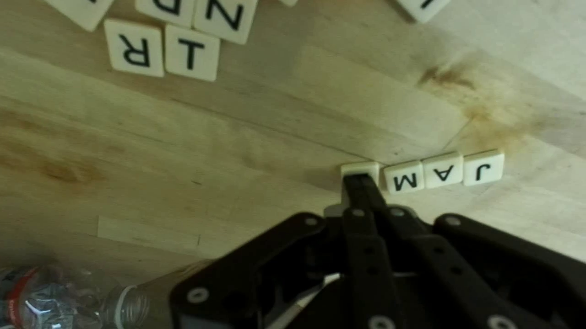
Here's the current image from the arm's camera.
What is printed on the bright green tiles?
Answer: The tiles are not green but white or cream, and they bear dark letters.
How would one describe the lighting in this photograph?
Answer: The lighting is uneven, with the right side brighter than the dim lower left.
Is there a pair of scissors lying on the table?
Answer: No, there is not.
hey which is further back, pixel (x=284, y=21) or the wooden tabletop @ (x=252, y=137)
Answer: the wooden tabletop @ (x=252, y=137)
